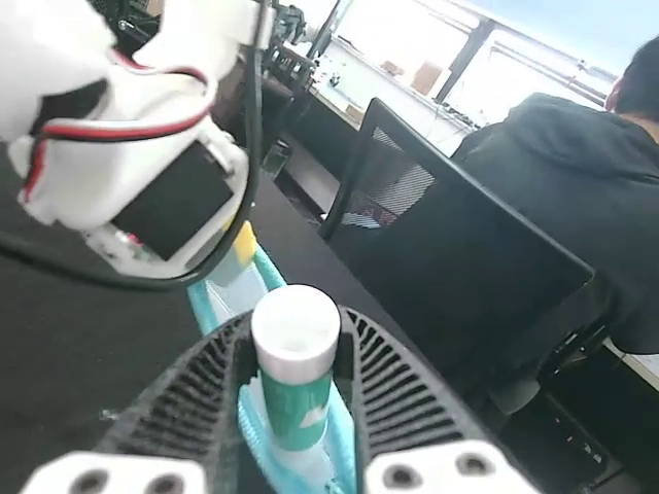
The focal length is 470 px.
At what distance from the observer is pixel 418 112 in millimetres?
2402

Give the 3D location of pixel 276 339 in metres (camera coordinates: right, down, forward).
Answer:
(-0.012, 0.024, 0.117)

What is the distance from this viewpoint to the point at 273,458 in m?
0.14

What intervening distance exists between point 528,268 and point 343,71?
217.4 centimetres

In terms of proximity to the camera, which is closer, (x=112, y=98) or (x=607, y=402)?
(x=112, y=98)

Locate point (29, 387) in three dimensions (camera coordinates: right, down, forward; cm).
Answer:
(-15.4, 7.6, 24.4)

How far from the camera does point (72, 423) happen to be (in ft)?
0.80

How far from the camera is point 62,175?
0.12 metres

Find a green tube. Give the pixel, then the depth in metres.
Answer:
[295,396], 0.123 metres

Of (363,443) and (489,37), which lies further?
(489,37)

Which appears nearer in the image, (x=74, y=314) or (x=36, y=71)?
(x=36, y=71)

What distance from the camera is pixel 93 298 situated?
0.32 meters

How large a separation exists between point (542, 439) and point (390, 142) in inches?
36.46

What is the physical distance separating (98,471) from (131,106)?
0.265ft

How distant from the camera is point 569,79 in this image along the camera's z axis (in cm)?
224.5

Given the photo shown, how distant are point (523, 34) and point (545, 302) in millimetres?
2122

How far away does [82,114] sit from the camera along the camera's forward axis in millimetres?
108

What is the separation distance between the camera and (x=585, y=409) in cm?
118.8
